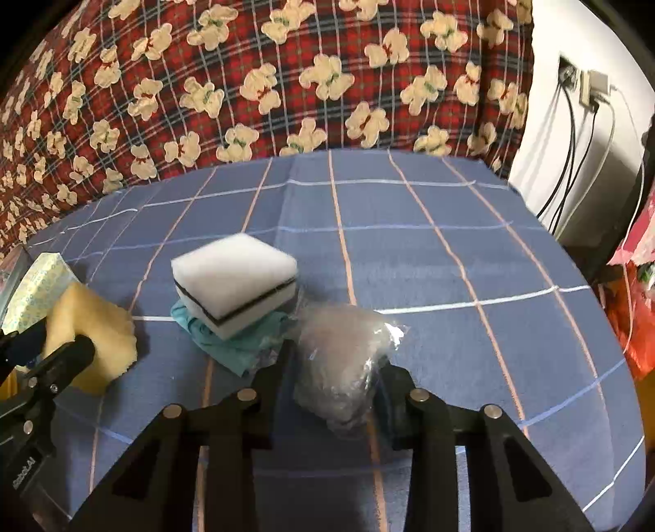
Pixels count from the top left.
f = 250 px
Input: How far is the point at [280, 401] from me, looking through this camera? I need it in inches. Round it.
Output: Approximately 3 in
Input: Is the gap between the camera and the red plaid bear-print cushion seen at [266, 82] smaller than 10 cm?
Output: No
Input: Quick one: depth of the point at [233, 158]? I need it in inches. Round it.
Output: Approximately 14 in
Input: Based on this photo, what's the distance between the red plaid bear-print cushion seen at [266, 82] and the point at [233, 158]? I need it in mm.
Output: Approximately 138 mm
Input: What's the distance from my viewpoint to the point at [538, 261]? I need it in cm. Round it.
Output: Approximately 18 cm
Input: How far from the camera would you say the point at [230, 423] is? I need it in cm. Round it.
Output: Approximately 6 cm
